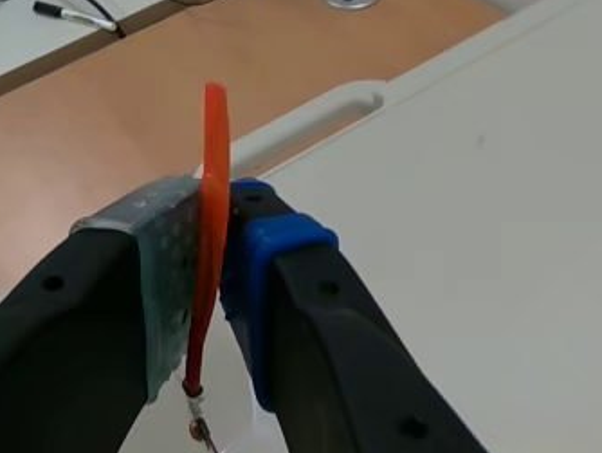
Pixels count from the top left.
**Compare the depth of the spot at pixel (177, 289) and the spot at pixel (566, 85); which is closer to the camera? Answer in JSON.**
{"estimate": "spot at pixel (177, 289)"}

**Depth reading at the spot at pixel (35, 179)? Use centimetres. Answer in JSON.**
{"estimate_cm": 72.6}

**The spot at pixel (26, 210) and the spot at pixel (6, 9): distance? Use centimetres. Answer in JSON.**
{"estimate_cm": 36.9}

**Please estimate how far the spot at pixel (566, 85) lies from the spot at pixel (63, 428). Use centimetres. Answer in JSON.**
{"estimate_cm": 39.3}

